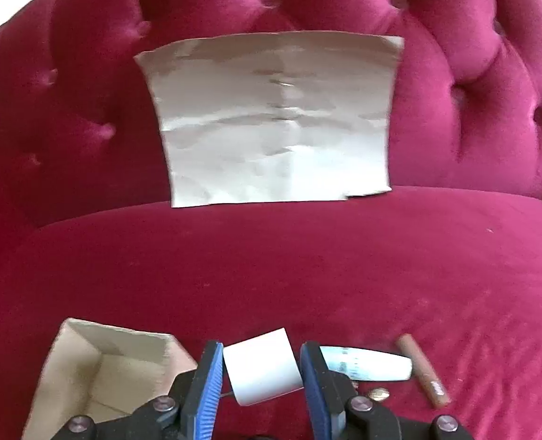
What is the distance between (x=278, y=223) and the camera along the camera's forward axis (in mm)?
362

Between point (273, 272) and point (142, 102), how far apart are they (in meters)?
0.301

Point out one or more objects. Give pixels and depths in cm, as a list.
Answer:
- white block (264, 367): 10.7 cm

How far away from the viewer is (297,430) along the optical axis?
0.185 metres

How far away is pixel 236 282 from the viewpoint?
0.301 meters

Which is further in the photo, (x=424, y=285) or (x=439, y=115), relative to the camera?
(x=439, y=115)

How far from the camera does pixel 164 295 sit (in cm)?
29.8

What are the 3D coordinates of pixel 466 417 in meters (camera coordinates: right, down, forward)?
(0.174, 0.159, 0.165)

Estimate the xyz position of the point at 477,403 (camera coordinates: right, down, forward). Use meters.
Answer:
(0.189, 0.151, 0.171)

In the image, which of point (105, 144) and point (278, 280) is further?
point (105, 144)

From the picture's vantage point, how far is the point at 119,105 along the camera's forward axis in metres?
0.375

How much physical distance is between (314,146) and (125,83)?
0.288 m

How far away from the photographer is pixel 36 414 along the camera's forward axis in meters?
0.136

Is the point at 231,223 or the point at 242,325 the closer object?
the point at 242,325

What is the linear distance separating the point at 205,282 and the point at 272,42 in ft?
0.915

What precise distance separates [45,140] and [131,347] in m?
0.433

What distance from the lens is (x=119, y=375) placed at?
0.225m

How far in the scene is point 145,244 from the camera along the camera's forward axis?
36.5 centimetres
